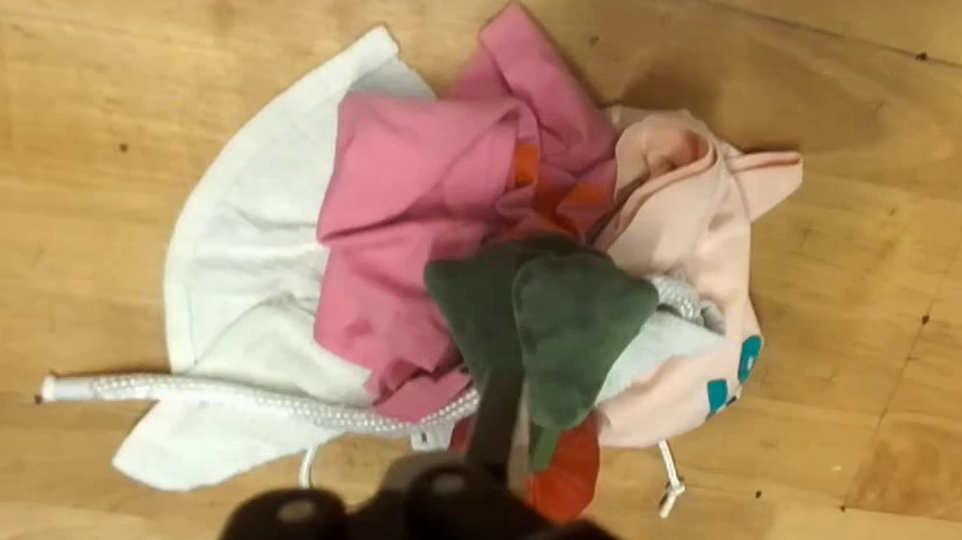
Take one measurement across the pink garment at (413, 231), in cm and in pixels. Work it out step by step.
Real span ≈ 19.8 cm
Edge pixels: (322, 344), (556, 55)
Span in pixels = √((556 − 322)² + (344 − 55)²) = 372 px
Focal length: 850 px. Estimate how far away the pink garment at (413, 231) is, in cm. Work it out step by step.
Distance = focal length × real span / span in pixels = 850 × 19.8 / 372 = 45.2 cm
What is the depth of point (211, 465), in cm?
51.4
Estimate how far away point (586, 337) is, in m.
0.37
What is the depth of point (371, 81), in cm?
44.2
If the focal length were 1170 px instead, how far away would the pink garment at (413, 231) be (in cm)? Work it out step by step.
Distance = focal length × real span / span in pixels = 1170 × 19.8 / 372 = 62.3 cm
